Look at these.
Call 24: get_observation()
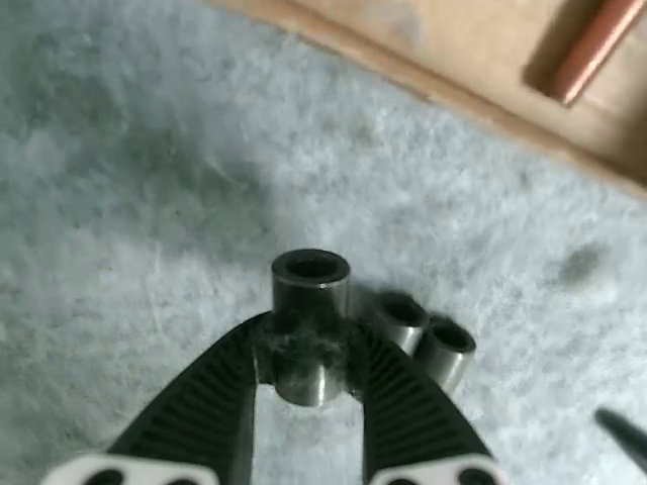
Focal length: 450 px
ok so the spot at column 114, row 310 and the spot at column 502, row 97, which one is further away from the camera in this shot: spot at column 114, row 310
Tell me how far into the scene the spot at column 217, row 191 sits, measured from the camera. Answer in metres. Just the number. 0.132
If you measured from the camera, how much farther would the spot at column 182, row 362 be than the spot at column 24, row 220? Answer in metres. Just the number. 0.025
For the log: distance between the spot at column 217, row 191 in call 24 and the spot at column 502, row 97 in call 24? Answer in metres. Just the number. 0.082
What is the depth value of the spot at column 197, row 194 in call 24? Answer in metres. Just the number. 0.132
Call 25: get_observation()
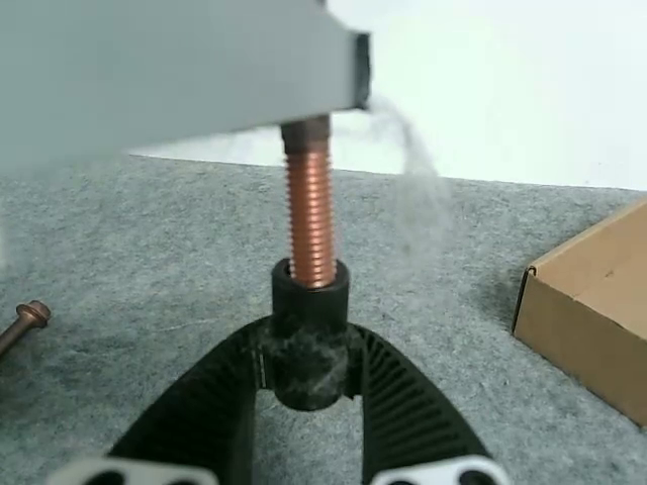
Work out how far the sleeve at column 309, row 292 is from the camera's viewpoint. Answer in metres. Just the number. 0.096
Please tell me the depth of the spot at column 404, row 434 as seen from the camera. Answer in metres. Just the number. 0.086
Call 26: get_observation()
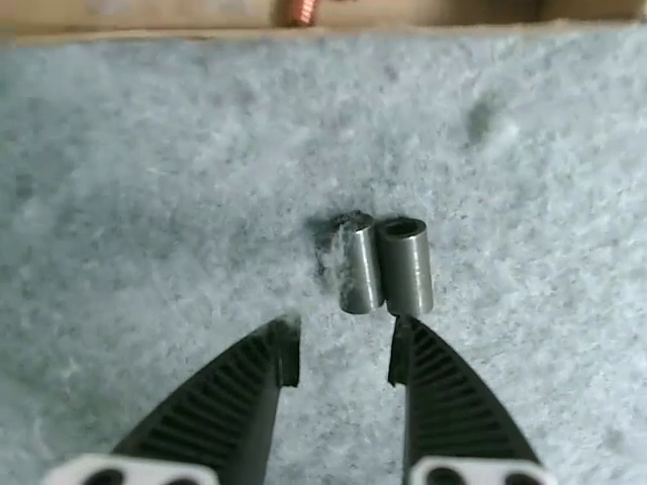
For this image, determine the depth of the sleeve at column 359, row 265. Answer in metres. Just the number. 0.161
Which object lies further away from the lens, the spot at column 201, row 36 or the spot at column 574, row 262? spot at column 574, row 262
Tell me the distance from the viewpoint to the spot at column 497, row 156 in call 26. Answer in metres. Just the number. 0.158
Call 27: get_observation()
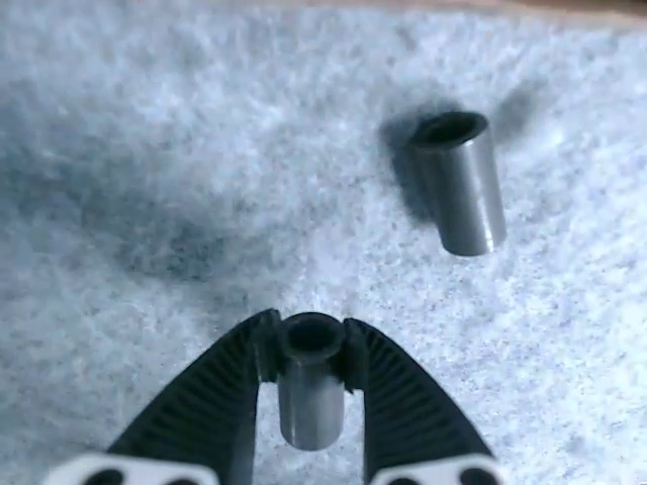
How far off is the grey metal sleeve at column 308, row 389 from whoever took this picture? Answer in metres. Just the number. 0.114
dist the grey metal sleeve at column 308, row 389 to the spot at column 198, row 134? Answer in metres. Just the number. 0.068
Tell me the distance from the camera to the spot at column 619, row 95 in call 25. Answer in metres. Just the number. 0.367
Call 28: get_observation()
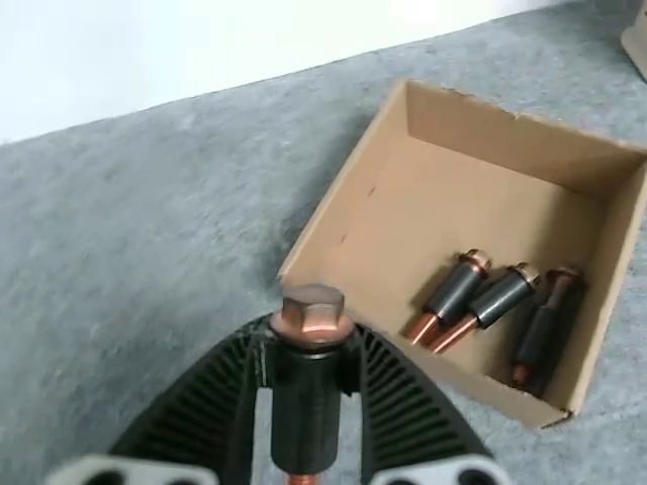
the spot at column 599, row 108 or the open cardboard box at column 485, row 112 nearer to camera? open cardboard box at column 485, row 112
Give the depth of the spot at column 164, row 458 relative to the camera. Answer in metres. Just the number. 0.076
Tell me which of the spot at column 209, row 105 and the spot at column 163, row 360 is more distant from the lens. spot at column 209, row 105
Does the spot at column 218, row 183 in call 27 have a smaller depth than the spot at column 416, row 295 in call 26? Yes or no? Yes
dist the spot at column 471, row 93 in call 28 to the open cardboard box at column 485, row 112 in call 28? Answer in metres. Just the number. 0.077
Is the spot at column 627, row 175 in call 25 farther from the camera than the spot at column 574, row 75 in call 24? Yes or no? Yes
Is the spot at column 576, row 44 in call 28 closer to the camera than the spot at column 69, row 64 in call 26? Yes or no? No
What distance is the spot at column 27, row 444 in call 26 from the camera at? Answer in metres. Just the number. 0.214
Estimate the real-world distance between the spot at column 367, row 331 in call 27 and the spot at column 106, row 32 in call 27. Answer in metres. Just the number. 0.090
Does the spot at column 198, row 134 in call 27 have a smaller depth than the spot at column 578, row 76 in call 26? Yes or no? Yes
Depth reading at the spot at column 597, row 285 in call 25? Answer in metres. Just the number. 0.299
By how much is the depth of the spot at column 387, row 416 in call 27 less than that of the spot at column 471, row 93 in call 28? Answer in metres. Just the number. 0.263
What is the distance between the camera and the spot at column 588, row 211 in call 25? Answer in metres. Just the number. 0.374
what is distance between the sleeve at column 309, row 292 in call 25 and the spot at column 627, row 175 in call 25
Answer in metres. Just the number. 0.405
